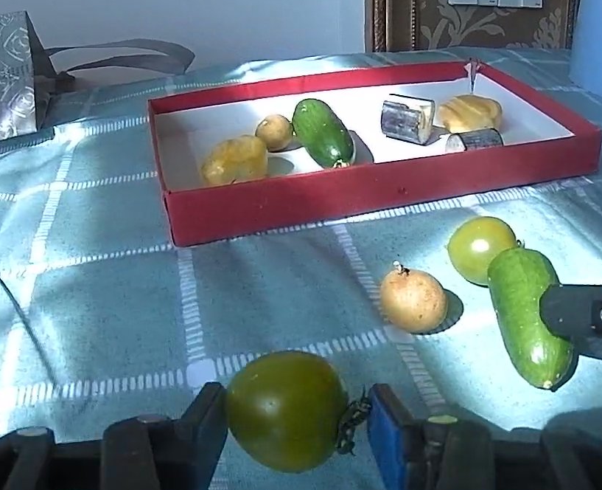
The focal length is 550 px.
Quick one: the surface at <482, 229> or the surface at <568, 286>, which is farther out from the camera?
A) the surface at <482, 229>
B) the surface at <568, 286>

A

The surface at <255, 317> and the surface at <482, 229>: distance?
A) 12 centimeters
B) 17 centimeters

A

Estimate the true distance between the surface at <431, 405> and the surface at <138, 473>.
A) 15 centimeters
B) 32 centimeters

A

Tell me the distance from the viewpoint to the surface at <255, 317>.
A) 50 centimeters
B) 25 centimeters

B

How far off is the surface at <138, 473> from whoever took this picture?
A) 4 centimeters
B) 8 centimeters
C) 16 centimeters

B

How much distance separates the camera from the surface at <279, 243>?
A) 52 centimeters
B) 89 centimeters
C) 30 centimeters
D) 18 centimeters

C

